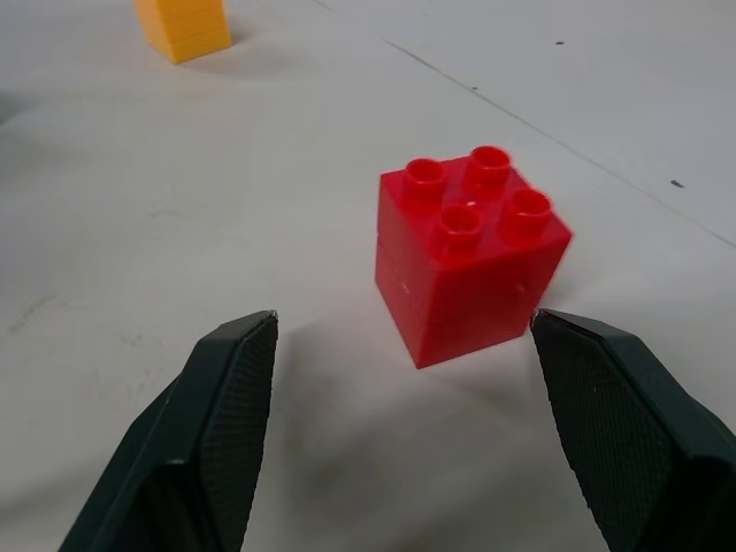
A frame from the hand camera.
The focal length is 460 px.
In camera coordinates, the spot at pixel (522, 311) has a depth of 106 millimetres.
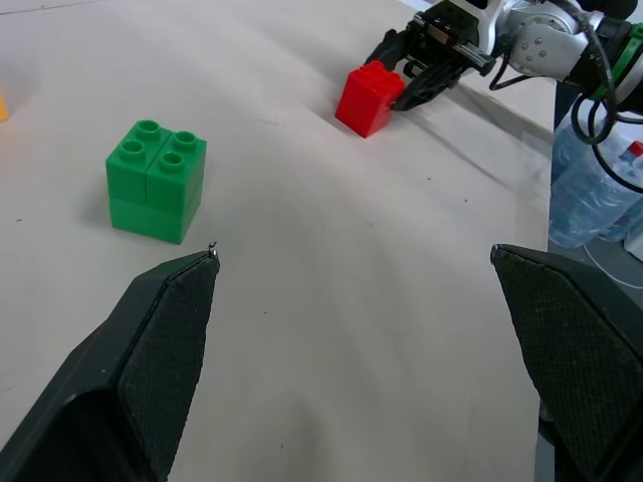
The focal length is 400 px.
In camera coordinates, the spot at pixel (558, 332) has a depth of 74 millimetres.
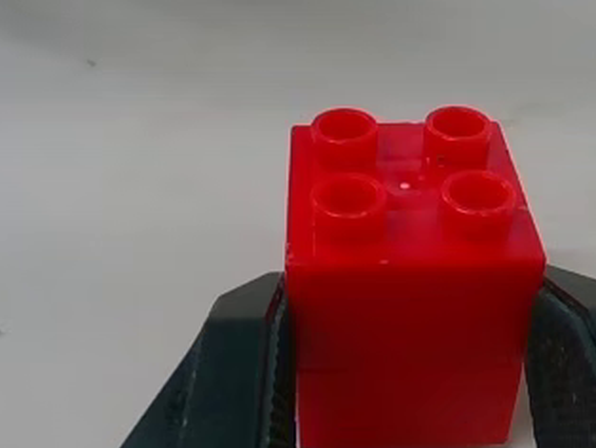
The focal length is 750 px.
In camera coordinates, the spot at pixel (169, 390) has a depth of 73 millimetres.
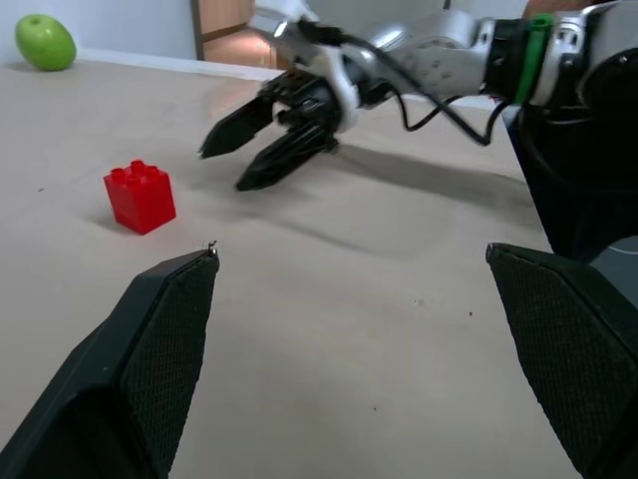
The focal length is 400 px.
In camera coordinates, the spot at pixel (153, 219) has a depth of 283 millimetres.
